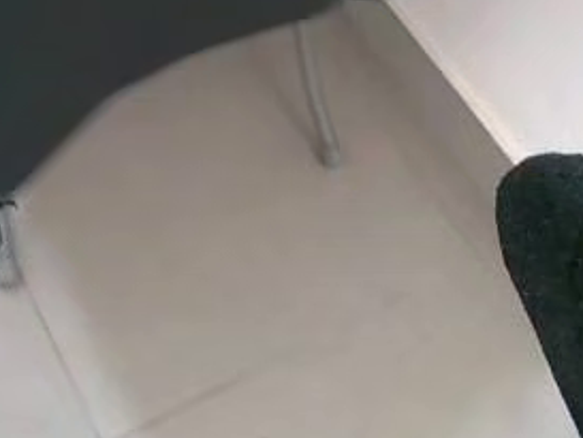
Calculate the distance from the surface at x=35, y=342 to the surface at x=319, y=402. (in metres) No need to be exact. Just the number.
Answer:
0.32
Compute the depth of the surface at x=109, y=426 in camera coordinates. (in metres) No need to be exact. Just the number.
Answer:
0.88
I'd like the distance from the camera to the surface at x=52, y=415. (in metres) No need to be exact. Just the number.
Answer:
0.86
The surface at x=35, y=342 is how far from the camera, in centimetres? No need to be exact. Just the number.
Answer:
89
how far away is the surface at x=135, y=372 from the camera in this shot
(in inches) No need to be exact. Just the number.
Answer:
36
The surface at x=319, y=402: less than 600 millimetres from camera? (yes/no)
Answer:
No.
